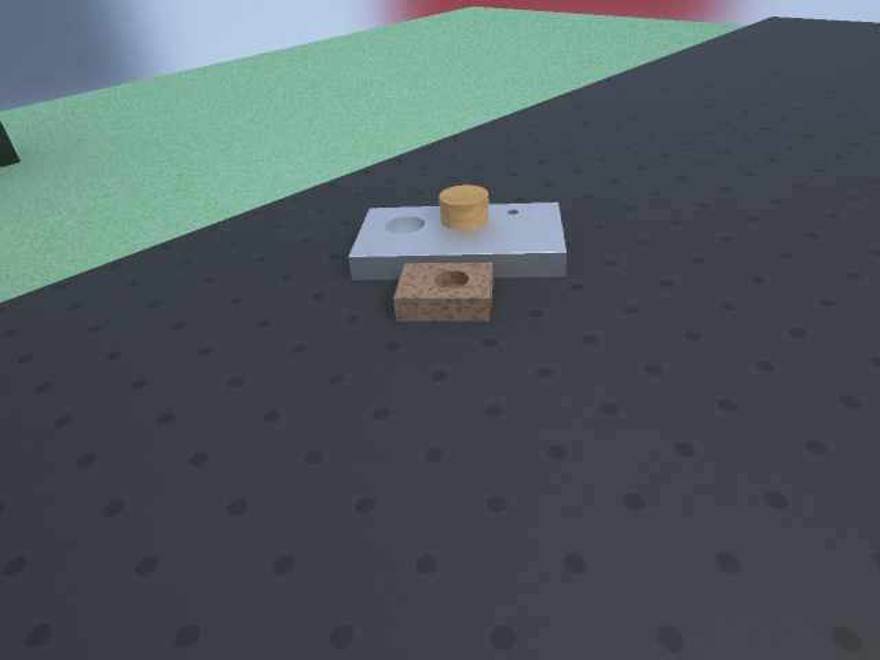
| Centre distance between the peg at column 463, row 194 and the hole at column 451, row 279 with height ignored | 0.09 m |
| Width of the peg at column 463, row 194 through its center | 0.04 m |
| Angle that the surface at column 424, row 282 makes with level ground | 0 degrees |
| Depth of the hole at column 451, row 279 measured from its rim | 0.01 m |
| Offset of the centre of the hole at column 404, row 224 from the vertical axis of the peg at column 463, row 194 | 0.05 m |
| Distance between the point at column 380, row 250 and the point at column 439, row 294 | 0.07 m |
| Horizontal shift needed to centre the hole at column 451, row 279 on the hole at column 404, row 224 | 0.09 m |
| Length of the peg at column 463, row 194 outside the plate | 0.02 m |
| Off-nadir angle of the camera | 55 degrees |
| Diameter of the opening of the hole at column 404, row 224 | 0.03 m |
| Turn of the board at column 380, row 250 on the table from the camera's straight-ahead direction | 82 degrees |
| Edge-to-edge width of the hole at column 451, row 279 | 0.02 m |
